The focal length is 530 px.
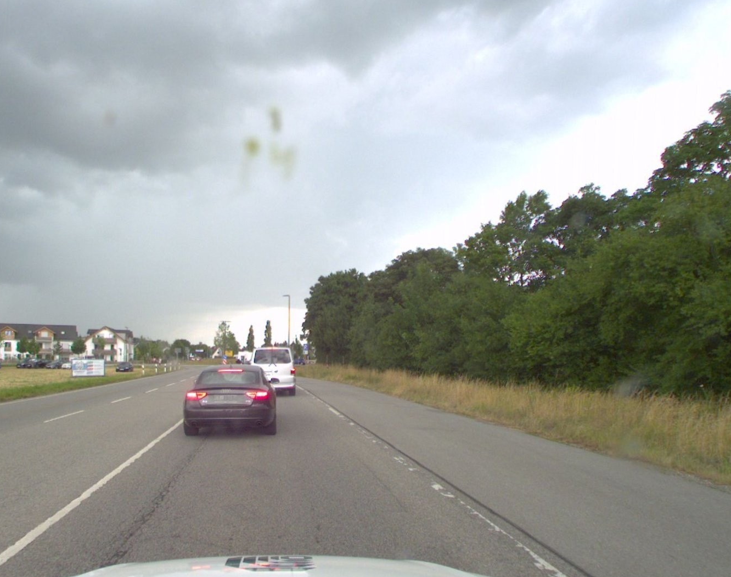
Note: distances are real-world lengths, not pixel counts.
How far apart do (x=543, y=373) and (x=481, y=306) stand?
511cm

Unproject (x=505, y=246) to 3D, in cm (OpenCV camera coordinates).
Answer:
(971, -280, 4235)

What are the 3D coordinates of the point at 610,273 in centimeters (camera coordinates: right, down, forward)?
(721, -30, 1825)

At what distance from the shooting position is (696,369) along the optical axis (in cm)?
1675

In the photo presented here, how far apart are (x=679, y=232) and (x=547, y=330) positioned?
5.12m

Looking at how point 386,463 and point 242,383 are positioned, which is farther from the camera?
point 242,383

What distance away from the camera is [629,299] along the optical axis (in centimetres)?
1861

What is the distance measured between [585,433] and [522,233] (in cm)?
2923

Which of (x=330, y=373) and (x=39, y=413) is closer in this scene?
(x=39, y=413)

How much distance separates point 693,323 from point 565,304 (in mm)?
4331

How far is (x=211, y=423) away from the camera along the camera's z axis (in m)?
9.12

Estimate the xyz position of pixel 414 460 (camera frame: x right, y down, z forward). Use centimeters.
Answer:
(67, 249, 784)

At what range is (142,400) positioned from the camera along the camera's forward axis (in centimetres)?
1833

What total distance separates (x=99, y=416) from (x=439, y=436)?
8855 mm

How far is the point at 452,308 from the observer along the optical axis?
31.1 meters

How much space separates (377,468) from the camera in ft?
23.5

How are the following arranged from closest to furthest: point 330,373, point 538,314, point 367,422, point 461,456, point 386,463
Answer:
point 386,463, point 461,456, point 367,422, point 538,314, point 330,373

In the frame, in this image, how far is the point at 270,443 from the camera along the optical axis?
29.3 feet

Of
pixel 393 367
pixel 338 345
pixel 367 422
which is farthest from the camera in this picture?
pixel 338 345

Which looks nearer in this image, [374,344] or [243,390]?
[243,390]

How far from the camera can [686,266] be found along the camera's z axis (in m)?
16.0

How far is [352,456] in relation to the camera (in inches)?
313

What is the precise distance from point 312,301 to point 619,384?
191ft
